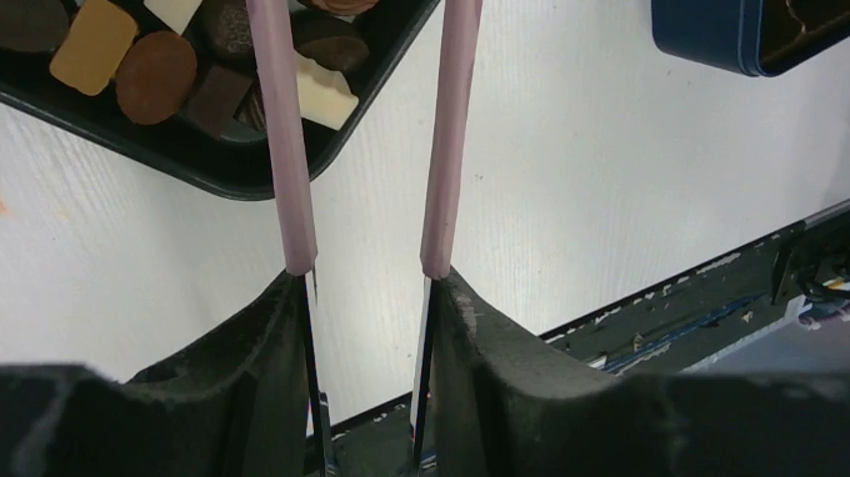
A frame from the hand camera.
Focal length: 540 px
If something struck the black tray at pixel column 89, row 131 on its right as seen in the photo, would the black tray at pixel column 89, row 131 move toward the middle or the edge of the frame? The edge
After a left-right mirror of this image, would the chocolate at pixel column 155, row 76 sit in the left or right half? Right
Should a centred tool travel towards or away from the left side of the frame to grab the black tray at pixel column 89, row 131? Towards
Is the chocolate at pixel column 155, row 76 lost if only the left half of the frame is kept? No
